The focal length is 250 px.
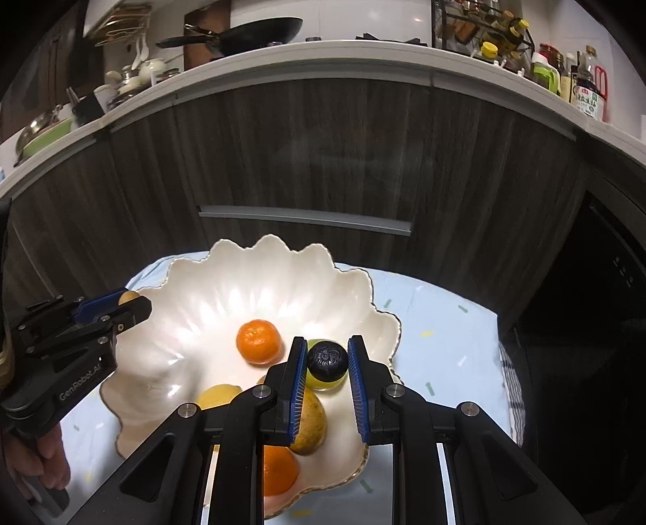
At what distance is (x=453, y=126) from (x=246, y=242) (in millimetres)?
600

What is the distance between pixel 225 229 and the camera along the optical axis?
0.670 m

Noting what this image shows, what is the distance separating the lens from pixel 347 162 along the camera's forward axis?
1.551ft

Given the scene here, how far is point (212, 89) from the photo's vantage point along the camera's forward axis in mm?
391

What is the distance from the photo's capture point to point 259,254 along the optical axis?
0.290 meters

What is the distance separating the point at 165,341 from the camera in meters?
0.235

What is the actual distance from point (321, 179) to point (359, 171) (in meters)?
0.085

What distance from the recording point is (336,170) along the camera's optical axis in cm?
49.1

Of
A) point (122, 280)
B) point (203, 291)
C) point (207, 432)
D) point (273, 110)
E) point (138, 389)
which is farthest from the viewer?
point (122, 280)

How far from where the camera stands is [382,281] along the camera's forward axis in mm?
327

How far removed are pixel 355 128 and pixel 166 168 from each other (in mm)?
534

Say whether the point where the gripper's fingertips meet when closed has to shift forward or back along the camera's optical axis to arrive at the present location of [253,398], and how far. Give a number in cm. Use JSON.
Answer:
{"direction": "back", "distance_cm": 5.9}

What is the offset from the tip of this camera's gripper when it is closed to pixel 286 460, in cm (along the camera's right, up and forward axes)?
(-2.9, -8.9, 0.7)

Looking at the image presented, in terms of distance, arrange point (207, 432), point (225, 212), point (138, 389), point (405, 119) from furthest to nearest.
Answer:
1. point (225, 212)
2. point (405, 119)
3. point (138, 389)
4. point (207, 432)

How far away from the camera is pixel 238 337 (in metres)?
0.229

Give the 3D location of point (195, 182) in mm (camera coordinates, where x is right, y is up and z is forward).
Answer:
(-357, 262, 577)

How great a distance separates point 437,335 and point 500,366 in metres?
0.086

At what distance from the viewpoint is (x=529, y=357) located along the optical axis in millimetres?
500

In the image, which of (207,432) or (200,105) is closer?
(207,432)

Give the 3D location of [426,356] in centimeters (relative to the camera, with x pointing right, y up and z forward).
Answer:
(10.7, -8.4, 24.4)

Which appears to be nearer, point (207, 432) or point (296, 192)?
point (207, 432)

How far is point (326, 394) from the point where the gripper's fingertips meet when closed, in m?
0.111

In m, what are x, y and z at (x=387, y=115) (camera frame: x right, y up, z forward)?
(0.114, 0.306, 0.385)

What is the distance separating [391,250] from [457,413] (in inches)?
21.96

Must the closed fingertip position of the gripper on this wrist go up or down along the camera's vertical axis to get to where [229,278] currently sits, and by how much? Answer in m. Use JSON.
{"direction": "up", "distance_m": 0.037}

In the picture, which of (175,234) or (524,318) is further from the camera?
(175,234)

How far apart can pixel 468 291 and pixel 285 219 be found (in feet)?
1.744
